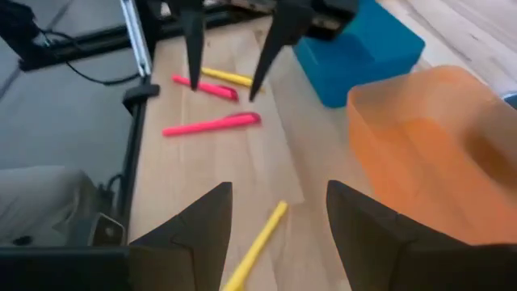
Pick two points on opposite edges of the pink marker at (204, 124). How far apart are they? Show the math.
Real size ~ 13.8 cm
Opposite edges: (162, 132), (259, 116)
Apparent size = sqrt((259 - 162)**2 + (132 - 116)**2) = 98 px
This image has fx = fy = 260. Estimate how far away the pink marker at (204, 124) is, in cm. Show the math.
Depth = focal length * real size / apparent size = 260 * 13.8 / 98 = 36.6 cm
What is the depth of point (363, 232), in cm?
7.7
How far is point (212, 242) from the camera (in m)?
0.07
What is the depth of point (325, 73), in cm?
30.9
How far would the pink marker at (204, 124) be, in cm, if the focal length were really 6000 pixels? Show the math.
Depth = focal length * real size / apparent size = 6000 * 13.8 / 98 = 844.9 cm
